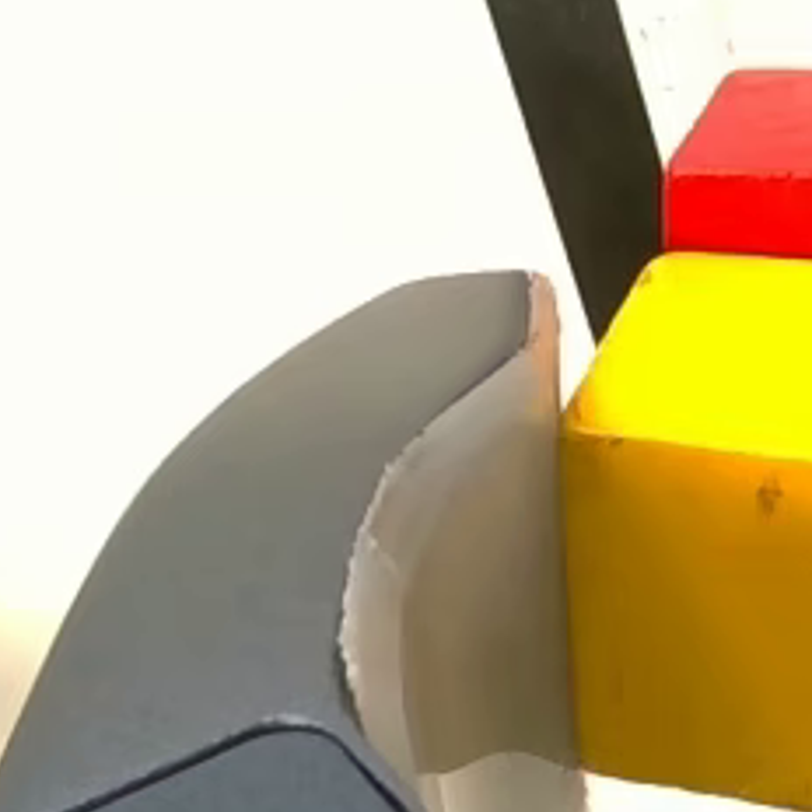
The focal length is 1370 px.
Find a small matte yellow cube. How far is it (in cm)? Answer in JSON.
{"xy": [796, 439], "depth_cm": 10.9}
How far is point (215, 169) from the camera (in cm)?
21.2
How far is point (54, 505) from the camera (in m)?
0.261
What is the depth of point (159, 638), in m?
0.081
